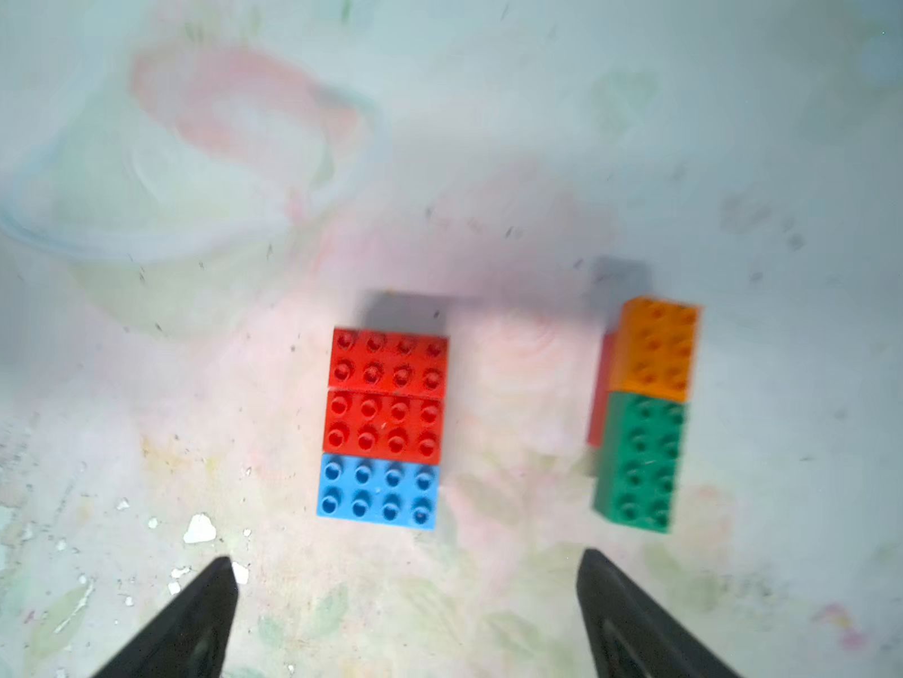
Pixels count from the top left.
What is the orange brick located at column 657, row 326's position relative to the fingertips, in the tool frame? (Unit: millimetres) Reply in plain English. It's 135mm right, 9mm up and 123mm forward.
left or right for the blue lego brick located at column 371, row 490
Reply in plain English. Left, that's it.
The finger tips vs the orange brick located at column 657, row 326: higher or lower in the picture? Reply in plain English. In the picture, the finger tips appear lower than the orange brick located at column 657, row 326.
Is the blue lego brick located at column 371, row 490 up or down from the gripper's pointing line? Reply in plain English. It's down in the gripper's frame.
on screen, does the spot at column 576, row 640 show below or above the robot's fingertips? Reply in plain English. The spot at column 576, row 640 appears below the robot's fingertips in the photo.
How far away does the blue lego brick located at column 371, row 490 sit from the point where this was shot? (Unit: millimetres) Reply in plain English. I'd say 203mm.
